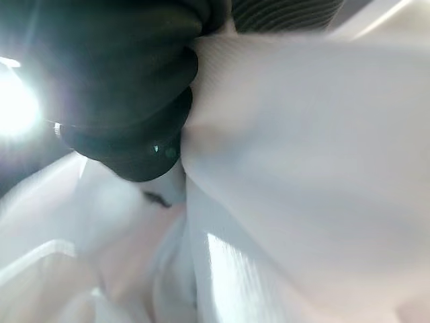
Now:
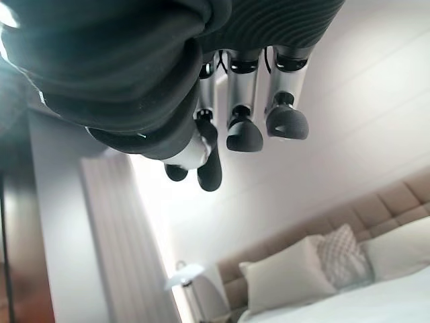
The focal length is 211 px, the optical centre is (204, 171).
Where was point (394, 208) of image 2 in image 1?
out of view
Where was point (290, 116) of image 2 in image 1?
moved
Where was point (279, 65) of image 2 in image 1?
moved
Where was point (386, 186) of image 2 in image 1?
out of view
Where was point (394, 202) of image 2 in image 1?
out of view
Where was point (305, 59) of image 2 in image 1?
moved
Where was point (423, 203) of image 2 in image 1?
out of view
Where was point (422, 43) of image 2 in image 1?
out of view
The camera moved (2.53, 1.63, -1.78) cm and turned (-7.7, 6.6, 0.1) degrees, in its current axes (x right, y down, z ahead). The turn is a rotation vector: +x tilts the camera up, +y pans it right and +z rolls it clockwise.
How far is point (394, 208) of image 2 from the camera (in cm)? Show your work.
Match in image 1: out of view, so can't triangulate
Depth by eye ≈ 103.2 cm
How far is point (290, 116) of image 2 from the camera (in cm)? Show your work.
Match in image 1: it moved, so can't triangulate
Depth by eye ≈ 12.3 cm
